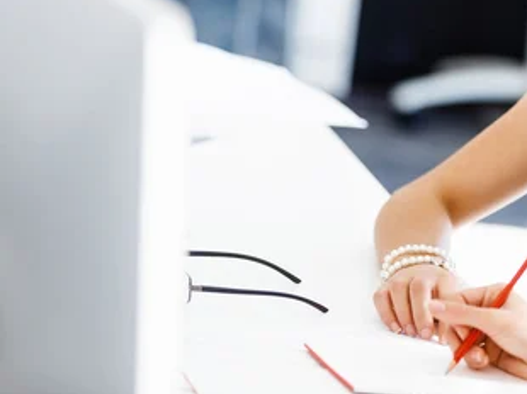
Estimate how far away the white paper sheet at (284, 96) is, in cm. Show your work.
Opposite edges: (191, 133), (367, 122)
Physical size ≈ 18.1 cm
Size in the image = √((367 − 191)² + (133 − 122)²) = 176 px
Focal length ≈ 2710 px
Depth = focal length × physical size / size in the image = 2710 × 18.1 / 176 = 278.7 cm
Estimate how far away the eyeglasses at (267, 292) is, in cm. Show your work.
Opposite edges: (188, 295), (328, 308)
Physical size ≈ 12.8 cm
Size in the image = √((328 − 188)² + (308 − 295)²) = 141 px
Depth = focal length × physical size / size in the image = 2710 × 12.8 / 141 = 246.0 cm
